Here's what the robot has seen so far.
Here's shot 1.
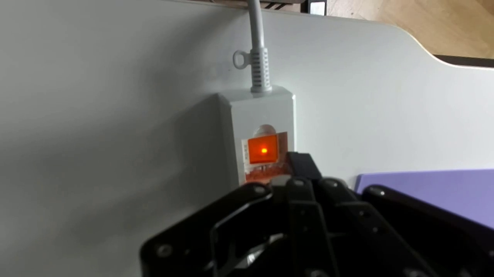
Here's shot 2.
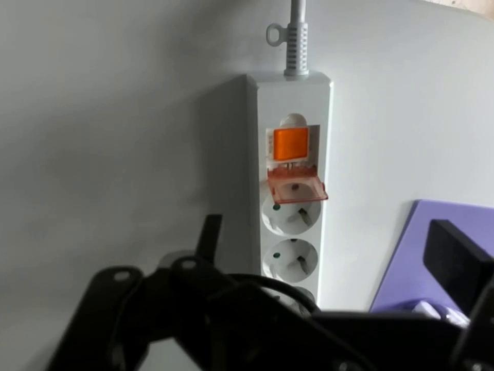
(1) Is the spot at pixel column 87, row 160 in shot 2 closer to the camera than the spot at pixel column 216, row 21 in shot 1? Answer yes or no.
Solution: no
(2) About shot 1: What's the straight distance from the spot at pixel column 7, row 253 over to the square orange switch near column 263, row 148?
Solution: approx. 21.8 cm
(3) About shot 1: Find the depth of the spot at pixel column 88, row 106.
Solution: approx. 20.1 cm
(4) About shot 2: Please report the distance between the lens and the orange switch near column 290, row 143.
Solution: approx. 23.9 cm
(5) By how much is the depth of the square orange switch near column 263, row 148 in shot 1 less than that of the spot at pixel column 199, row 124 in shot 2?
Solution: 6.2 cm
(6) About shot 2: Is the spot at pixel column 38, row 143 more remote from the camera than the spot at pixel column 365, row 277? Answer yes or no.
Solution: no
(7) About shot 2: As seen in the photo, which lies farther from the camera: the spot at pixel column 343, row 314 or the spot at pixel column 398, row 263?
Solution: the spot at pixel column 398, row 263
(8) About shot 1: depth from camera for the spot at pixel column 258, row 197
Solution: approx. 11.5 cm
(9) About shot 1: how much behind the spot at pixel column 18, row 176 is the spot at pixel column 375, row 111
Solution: approx. 5.8 cm
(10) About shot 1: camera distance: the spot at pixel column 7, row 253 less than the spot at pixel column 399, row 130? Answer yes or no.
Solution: yes
